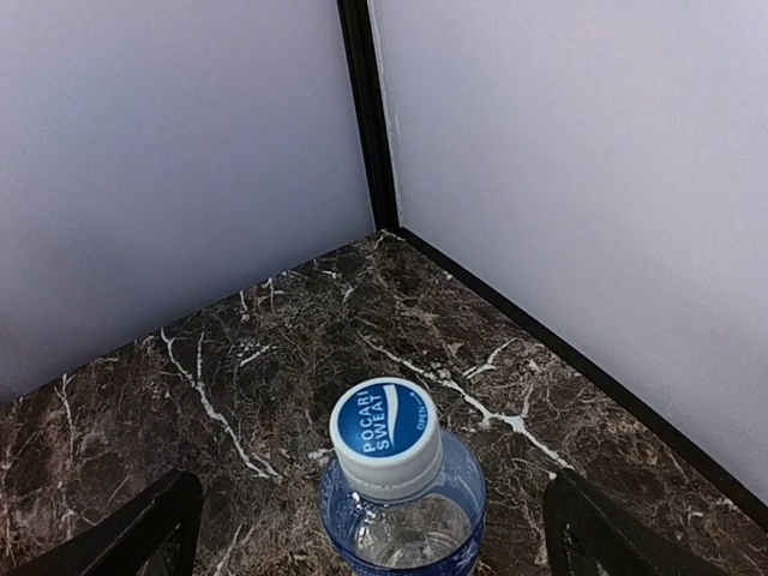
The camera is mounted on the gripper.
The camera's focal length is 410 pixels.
### So the gripper's too far from the blue label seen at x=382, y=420 — which way should it move in the image, up or down?
up

### What 3D move in camera directions (left/right, up/down, forward/back) takes the blue-labelled bottle seen at x=403, y=483 to the position of the blue label seen at x=382, y=420?
left: 6 millimeters, up: 18 millimeters, forward: 1 millimeter

